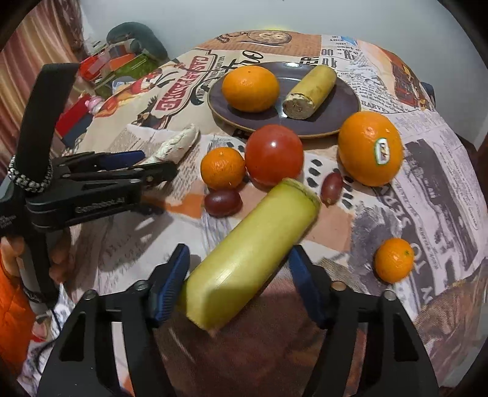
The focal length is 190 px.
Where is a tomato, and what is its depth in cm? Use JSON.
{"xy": [273, 148], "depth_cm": 12.6}
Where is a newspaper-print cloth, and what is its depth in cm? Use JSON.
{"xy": [344, 237], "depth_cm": 12.5}
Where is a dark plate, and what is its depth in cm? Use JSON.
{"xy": [341, 102], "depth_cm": 18.0}
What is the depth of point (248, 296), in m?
0.10
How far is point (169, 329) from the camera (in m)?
0.10
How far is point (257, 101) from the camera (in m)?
0.17
